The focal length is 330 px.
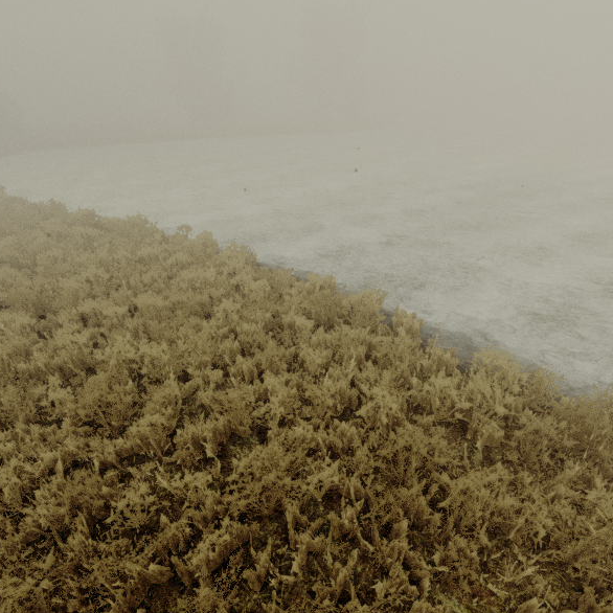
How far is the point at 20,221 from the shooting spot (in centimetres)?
1126

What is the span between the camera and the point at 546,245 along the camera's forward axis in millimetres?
9521

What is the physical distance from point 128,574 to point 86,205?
17103 mm

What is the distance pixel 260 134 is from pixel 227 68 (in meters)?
34.5

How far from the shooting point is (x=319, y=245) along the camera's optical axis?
10009 millimetres

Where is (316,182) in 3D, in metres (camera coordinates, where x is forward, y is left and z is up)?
(18.67, -0.54, 6.83)

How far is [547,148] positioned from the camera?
2761cm

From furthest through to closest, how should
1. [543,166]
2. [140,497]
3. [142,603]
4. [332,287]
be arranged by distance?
1. [543,166]
2. [332,287]
3. [140,497]
4. [142,603]

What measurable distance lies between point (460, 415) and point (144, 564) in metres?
3.55

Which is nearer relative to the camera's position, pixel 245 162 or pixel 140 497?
pixel 140 497

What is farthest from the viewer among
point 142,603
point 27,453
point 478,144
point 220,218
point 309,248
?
point 478,144

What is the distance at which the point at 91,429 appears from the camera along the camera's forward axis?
4.22 m

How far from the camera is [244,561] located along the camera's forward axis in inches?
118

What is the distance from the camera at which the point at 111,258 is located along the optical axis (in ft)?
25.8

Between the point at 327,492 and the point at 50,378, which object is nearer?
the point at 327,492

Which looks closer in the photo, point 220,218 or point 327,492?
point 327,492

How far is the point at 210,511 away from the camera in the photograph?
3200 millimetres

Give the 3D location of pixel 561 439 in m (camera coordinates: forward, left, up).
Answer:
(3.77, -2.87, -1.51)

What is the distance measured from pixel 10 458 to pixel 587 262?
38.6 feet

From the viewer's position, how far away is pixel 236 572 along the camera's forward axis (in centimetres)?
292
